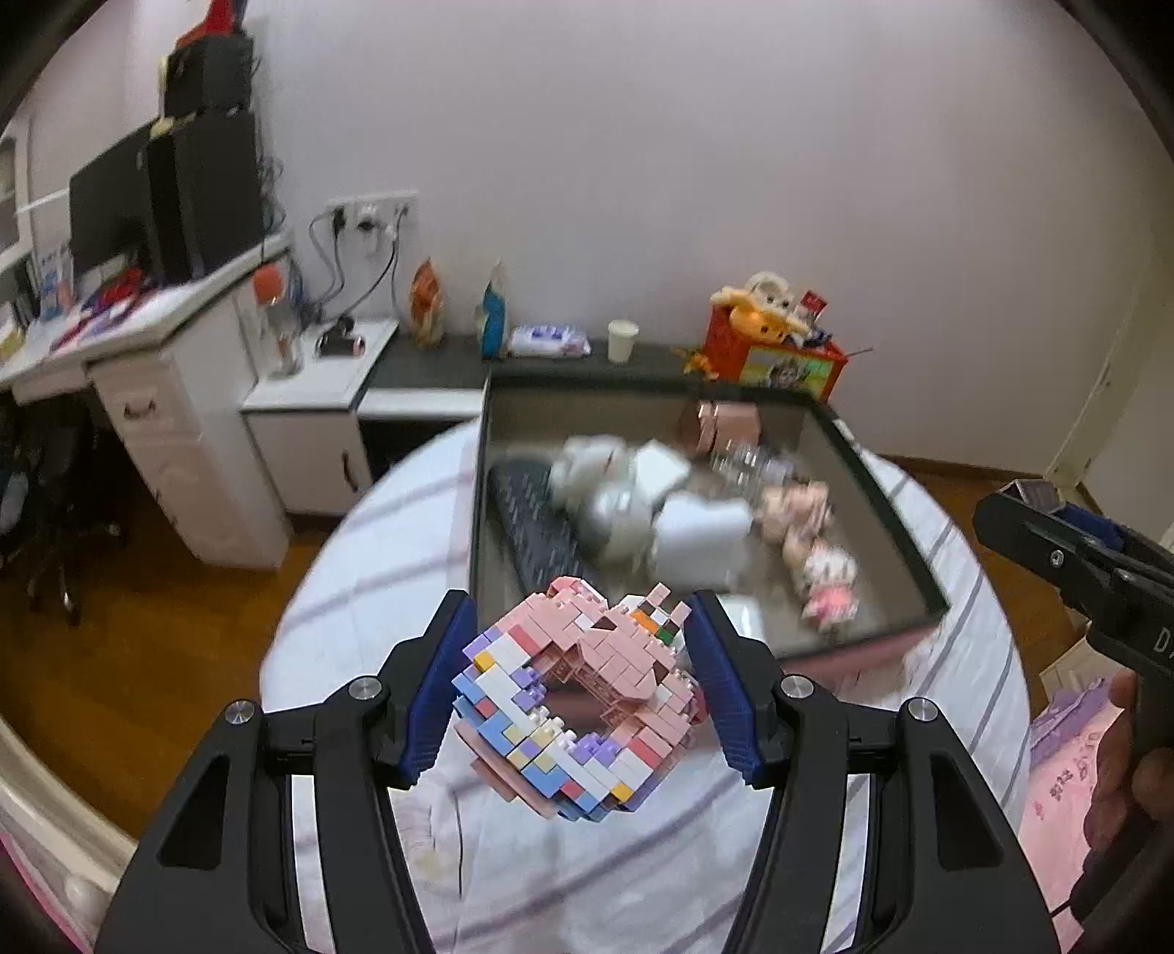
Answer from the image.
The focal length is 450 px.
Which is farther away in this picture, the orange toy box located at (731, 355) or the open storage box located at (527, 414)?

The orange toy box.

